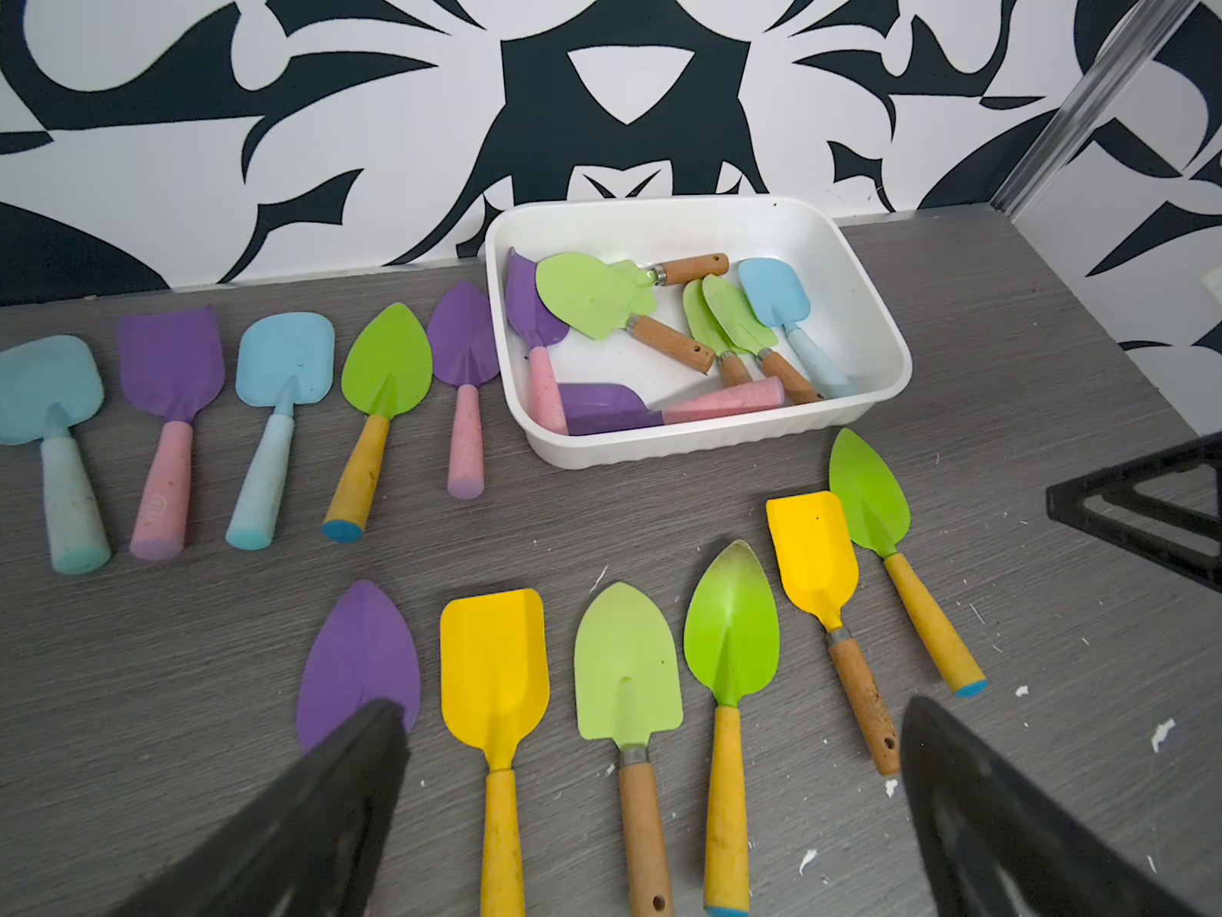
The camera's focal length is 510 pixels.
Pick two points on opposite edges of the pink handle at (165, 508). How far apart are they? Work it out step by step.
Actual span ≈ 10.3 cm
Edges: (153, 560), (187, 424)
Apparent span = sqrt((187 - 153)^2 + (560 - 424)^2) = 140 px
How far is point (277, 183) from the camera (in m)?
0.45
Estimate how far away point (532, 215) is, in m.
0.47
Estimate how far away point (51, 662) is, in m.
0.31
